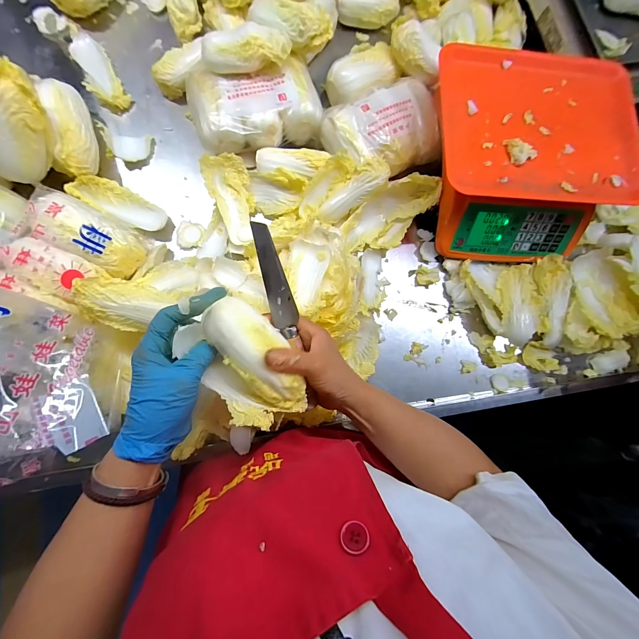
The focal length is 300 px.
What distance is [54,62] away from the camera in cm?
46.9

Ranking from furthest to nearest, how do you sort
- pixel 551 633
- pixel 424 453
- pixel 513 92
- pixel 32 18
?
pixel 32 18
pixel 513 92
pixel 424 453
pixel 551 633

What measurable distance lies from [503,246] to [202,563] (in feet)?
1.770

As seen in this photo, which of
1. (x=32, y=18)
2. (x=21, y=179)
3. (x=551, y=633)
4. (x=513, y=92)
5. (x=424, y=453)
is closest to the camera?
(x=551, y=633)

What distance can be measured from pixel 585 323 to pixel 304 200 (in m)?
0.474

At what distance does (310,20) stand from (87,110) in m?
0.347

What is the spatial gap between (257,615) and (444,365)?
15.60 inches

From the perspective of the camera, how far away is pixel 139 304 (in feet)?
1.106

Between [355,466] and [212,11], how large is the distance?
653 millimetres

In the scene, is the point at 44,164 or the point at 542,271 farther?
the point at 542,271

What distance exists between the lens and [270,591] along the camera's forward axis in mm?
172

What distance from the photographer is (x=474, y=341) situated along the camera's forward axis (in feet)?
1.587

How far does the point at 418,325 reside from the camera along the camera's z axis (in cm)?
47.9

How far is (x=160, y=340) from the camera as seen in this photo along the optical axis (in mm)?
257

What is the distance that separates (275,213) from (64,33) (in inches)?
17.47

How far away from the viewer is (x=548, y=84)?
0.435 m

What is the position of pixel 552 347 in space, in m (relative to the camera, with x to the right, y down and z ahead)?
(0.376, 0.046, 0.477)

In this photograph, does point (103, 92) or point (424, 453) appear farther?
point (103, 92)

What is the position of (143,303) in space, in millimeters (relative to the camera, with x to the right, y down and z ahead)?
(-202, -18, 339)

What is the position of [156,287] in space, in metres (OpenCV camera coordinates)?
(-0.194, -0.038, 0.351)

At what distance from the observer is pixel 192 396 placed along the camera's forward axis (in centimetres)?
25.3

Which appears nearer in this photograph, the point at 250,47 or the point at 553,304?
the point at 250,47

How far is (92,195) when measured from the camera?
0.437 m
